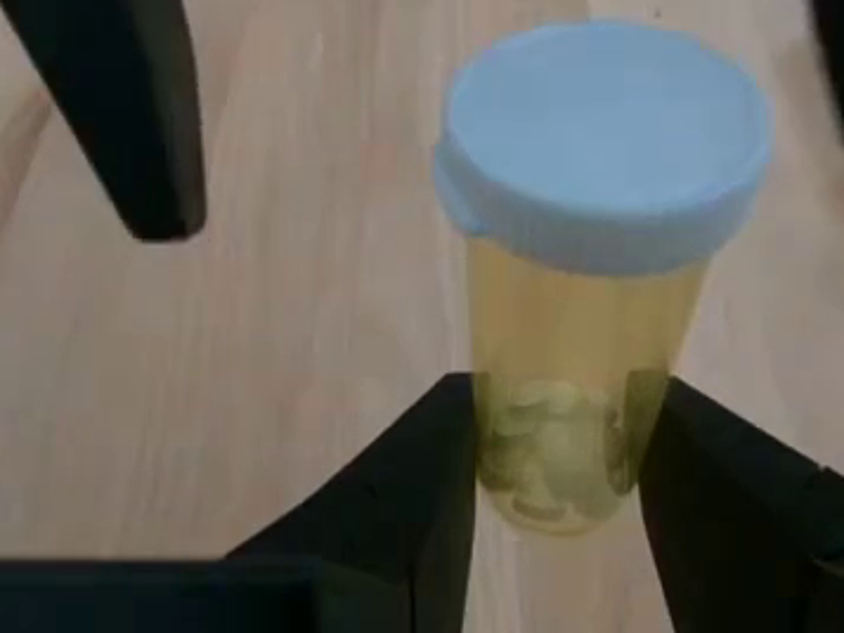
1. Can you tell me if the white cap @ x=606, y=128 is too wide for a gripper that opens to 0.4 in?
Yes
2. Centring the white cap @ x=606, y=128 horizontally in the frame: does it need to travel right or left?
Left
